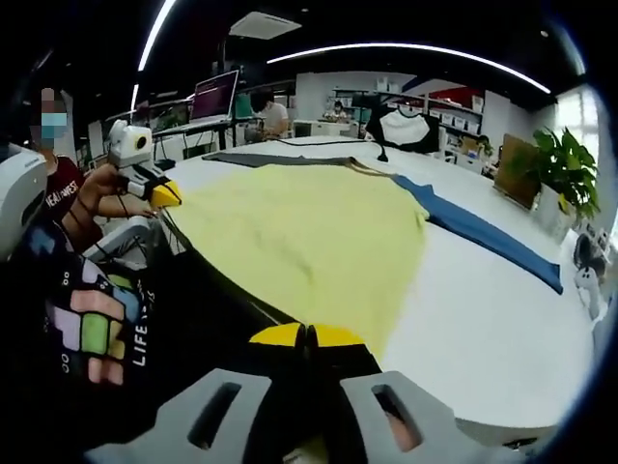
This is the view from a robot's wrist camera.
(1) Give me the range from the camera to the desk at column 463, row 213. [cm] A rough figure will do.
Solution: About 29 cm.
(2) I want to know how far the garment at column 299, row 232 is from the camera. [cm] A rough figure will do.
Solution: 22 cm, roughly.
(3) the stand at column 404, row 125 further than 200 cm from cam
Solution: no
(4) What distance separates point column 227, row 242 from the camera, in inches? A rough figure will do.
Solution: It's roughly 8 in from the lens.
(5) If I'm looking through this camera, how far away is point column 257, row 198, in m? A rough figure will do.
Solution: Approximately 0.29 m.
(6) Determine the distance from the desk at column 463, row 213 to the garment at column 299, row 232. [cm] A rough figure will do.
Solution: About 31 cm apart.
